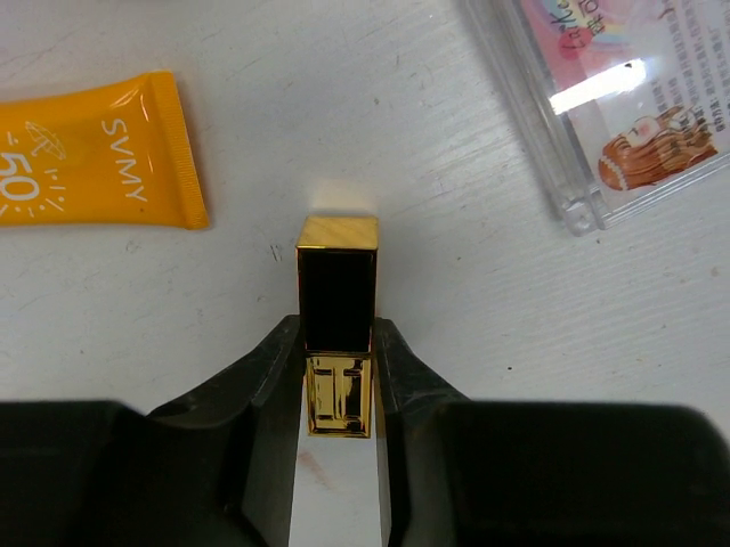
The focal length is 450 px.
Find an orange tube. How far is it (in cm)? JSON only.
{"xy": [99, 154], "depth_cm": 12.2}
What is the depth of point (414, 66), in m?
0.121
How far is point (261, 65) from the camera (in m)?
0.122
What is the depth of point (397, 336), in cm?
12.3
